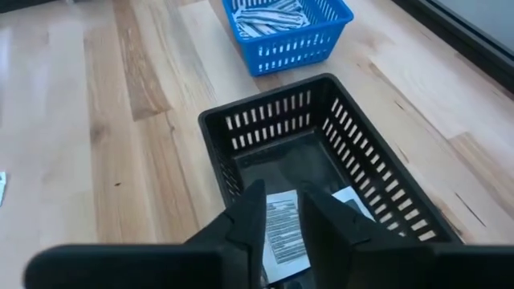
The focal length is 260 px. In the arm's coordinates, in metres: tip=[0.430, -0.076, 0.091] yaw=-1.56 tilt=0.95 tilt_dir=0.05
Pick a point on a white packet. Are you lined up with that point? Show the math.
White packet: pixel (283, 229)
Spot straight below the gripper: (280, 243)
Offset right in the image: about 0.003 m
Offset up in the image: about 0.010 m
Image right, in the arm's axes = (cos(yaw), sin(yaw)) = (cos(-1.56), sin(-1.56)) = (0.011, -1.000)
Image up, in the arm's axes = (-sin(yaw), cos(yaw)) = (1.000, 0.011)
Move = offset right * image right + offset up * image up = 0.003 * (0.011, -1.000) + 0.010 * (1.000, 0.011) = (0.010, -0.003) m
Target = tip + move = (0.430, -0.076) + (0.010, -0.003) = (0.440, -0.079) m
Distance to move = sqrt(0.010^2 + (-0.003)^2) = 0.010 m
Lined up (within 0.02 m)? 0.010 < 0.02, so yes
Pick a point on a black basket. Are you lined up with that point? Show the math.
Black basket: pixel (377, 181)
Spot straight below the gripper: (280, 243)
Offset right in the image: about 0.070 m
Offset up in the image: about 0.036 m
Image right, in the arm's axes = (cos(yaw), sin(yaw)) = (cos(-1.56), sin(-1.56)) = (0.011, -1.000)
Image up, in the arm's axes = (-sin(yaw), cos(yaw)) = (1.000, 0.011)
Move = offset right * image right + offset up * image up = 0.070 * (0.011, -1.000) + 0.036 * (1.000, 0.011) = (0.037, -0.070) m
Target = tip + move = (0.430, -0.076) + (0.037, -0.070) = (0.467, -0.146) m
Distance to move = sqrt(0.037^2 + (-0.070)^2) = 0.079 m
Lined up (within 0.02 m)? 0.079 >= 0.02, so no
